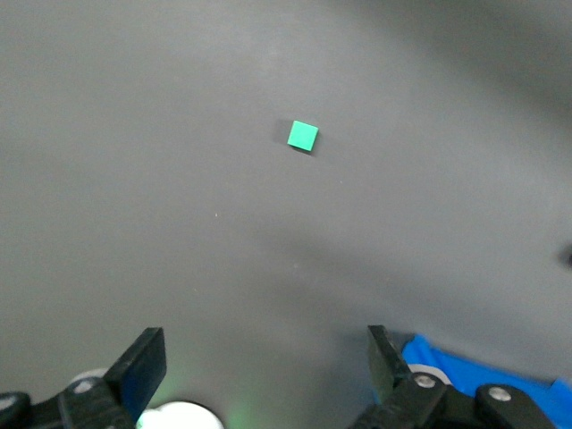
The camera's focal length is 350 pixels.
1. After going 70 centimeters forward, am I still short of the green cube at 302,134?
nope
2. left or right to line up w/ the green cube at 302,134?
right
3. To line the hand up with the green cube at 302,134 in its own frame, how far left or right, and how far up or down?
3.0 centimeters right and 15.5 centimeters up
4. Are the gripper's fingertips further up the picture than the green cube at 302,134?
nope
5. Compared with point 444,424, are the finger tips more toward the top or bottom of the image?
top
